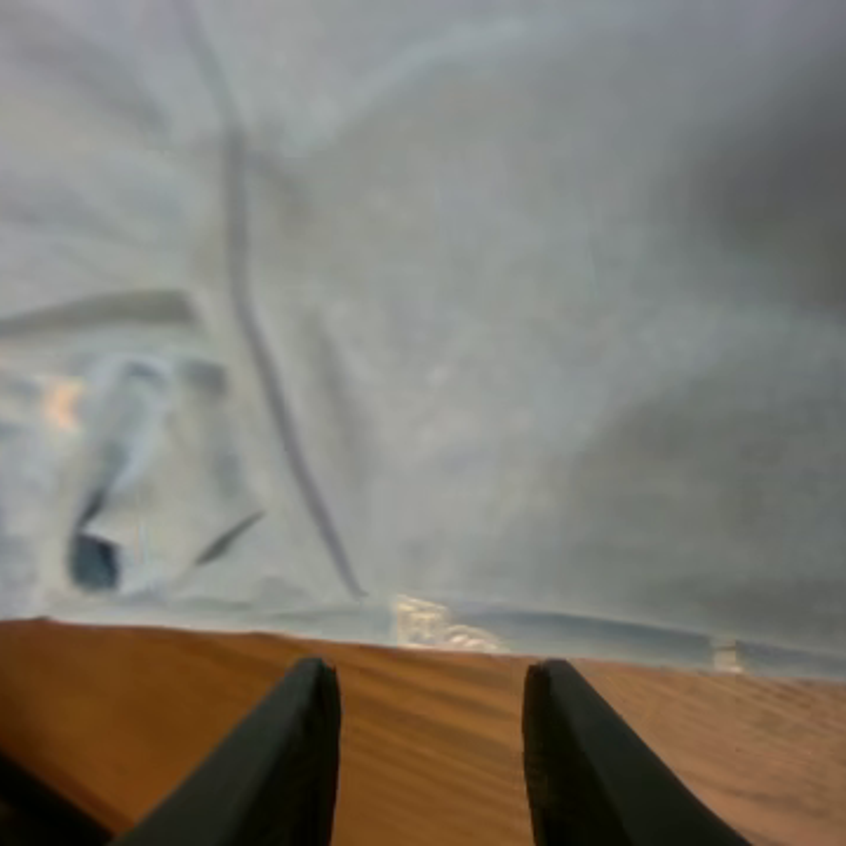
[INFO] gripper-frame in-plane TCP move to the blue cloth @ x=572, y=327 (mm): right: 31; up: 20
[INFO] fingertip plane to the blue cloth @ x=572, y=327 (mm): 91
